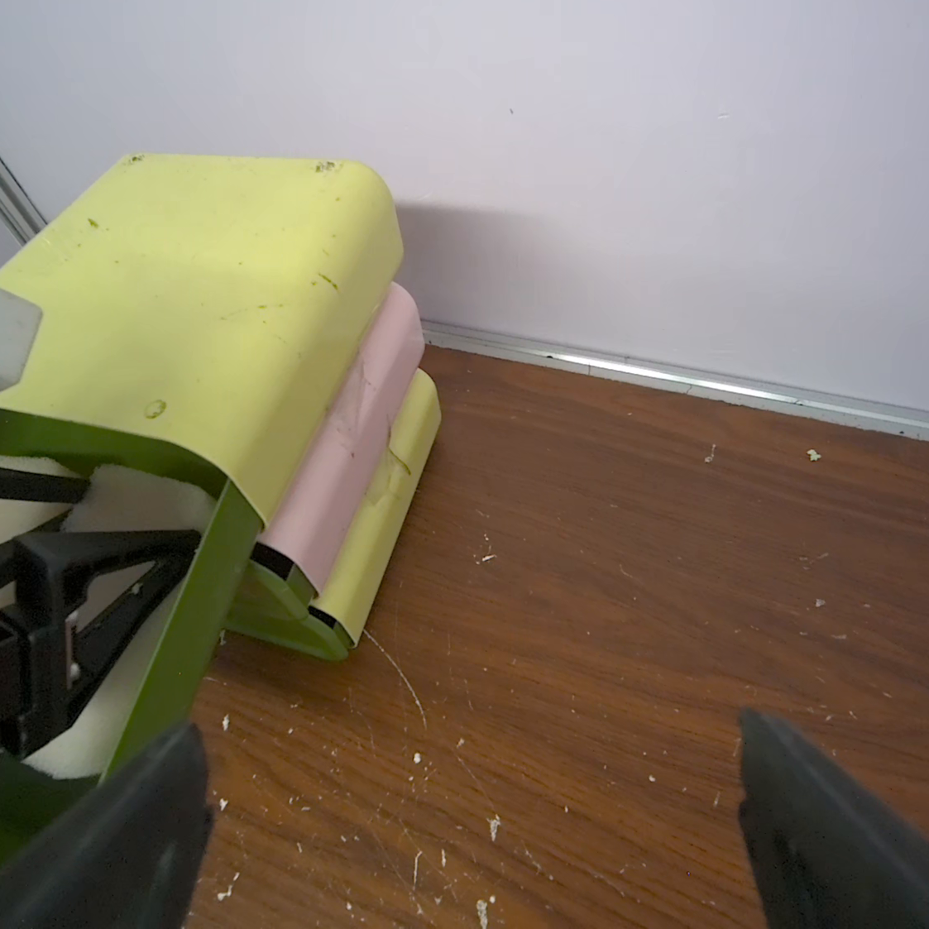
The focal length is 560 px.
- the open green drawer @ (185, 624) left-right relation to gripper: Left.
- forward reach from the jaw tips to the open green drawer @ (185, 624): 4.1 inches.
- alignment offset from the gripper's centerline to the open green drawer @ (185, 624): Left: 4.3 inches and down: 3.0 inches.
